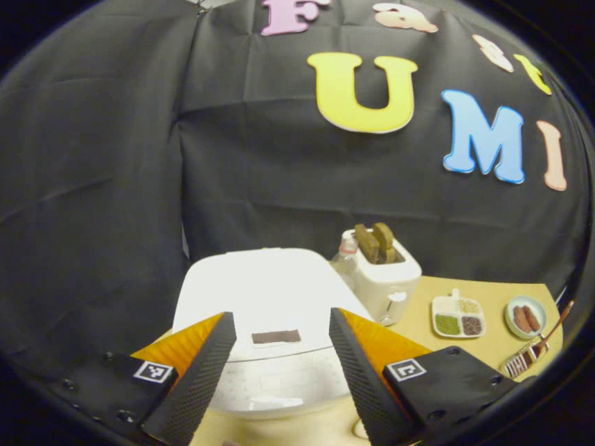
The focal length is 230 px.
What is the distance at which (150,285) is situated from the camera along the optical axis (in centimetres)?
67.6

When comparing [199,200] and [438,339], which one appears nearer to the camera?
[438,339]

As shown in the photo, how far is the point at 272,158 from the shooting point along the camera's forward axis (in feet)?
2.204

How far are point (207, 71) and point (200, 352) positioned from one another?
0.925 m

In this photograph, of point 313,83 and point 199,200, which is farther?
point 199,200

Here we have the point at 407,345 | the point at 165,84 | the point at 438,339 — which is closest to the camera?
the point at 407,345

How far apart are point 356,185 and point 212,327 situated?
603 millimetres

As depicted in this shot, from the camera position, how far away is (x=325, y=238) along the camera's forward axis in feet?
2.437

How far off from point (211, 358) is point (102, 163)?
0.712m

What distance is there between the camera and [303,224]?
74.2cm

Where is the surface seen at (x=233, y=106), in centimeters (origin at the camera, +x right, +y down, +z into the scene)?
(-20.5, -44.1, 62.3)

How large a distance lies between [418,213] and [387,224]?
109 millimetres

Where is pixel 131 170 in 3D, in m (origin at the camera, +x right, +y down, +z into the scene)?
(-0.547, -0.198, 0.563)

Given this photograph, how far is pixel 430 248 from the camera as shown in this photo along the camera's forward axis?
2.126ft

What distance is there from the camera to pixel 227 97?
615mm

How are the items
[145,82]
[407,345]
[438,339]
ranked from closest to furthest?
1. [407,345]
2. [438,339]
3. [145,82]

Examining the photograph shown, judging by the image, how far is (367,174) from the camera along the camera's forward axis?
61.4cm

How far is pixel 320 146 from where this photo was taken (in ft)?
2.015

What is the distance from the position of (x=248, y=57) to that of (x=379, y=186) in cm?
66.7

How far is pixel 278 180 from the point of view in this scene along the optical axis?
69.8 cm

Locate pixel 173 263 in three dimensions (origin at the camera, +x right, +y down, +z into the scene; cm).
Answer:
(-50.6, 19.2, 79.3)

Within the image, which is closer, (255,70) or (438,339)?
(438,339)

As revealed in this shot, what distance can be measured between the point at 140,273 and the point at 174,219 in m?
0.284
